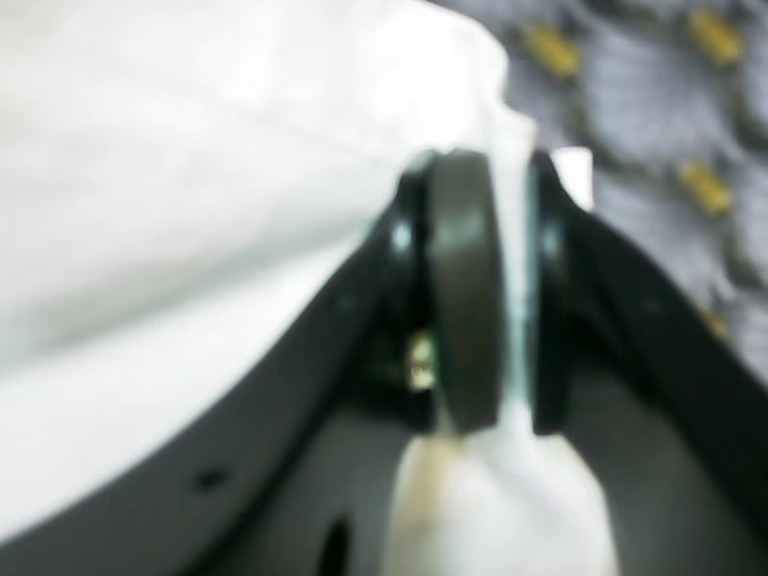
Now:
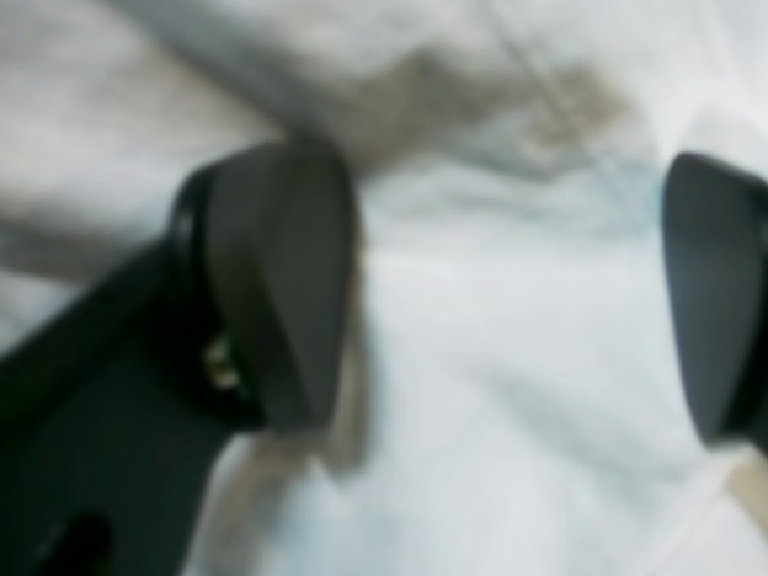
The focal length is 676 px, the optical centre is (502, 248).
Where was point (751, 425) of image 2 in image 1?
on the gripper
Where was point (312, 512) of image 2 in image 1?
out of view
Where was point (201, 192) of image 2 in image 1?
on the gripper
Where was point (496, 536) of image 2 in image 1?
out of view
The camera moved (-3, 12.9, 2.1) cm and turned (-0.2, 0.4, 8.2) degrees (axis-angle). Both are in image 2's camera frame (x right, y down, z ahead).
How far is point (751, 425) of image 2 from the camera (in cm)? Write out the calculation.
Same point in image 1: it moves with the camera, so can't triangulate
Depth ≈ 8.6 cm
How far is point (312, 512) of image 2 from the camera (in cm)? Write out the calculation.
Same point in image 1: out of view, so can't triangulate
Depth ≈ 11.3 cm
